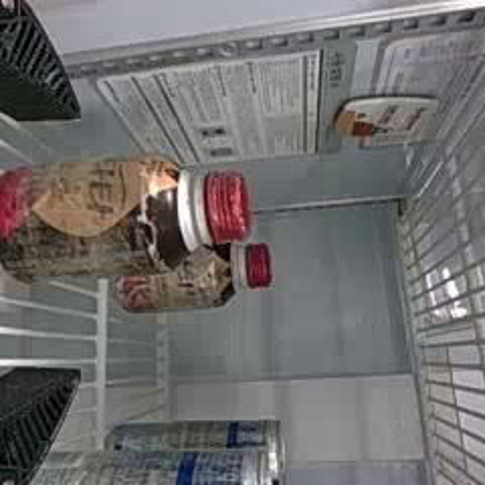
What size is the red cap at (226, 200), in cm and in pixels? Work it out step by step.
Actual size ≈ 3.5 cm
Endpoints: (224, 173), (230, 242)
Size in the image = √((230 - 224)² + (242 - 173)²) = 69 px
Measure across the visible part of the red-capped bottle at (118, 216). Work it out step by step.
Actual size ≈ 6.0 cm
Endpoints: (112, 157), (125, 276)
Size in the image = √((125 - 112)² + (276 - 157)²) = 120 px
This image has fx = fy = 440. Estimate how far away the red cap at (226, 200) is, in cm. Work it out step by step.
Depth = focal length × actual size / size in the image = 440 × 3.5 / 69 = 22.3 cm
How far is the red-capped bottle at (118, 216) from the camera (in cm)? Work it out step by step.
Depth = focal length × actual size / size in the image = 440 × 6.0 / 120 = 22.0 cm
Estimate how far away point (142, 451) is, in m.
0.216
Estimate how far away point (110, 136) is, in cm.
33.6
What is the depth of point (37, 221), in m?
0.213
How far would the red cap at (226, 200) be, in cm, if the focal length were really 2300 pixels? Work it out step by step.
Depth = focal length × actual size / size in the image = 2300 × 3.5 / 69 = 116.7 cm
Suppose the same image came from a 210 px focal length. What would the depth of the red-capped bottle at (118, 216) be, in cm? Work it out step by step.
Depth = focal length × actual size / size in the image = 210 × 6.0 / 120 = 10.5 cm
